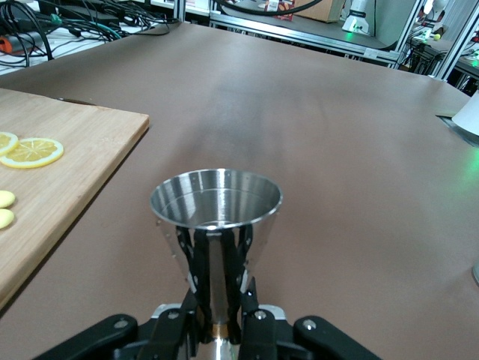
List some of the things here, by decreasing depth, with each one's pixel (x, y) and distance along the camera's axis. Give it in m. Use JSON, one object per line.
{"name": "wooden cutting board", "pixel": [95, 140], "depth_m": 0.359}
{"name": "yellow lemon slice", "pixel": [8, 141], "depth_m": 0.317}
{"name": "yellow lemon slice", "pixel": [36, 152], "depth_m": 0.313}
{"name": "pale yellow candy", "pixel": [7, 198], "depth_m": 0.248}
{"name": "pale yellow candy", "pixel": [7, 217], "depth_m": 0.234}

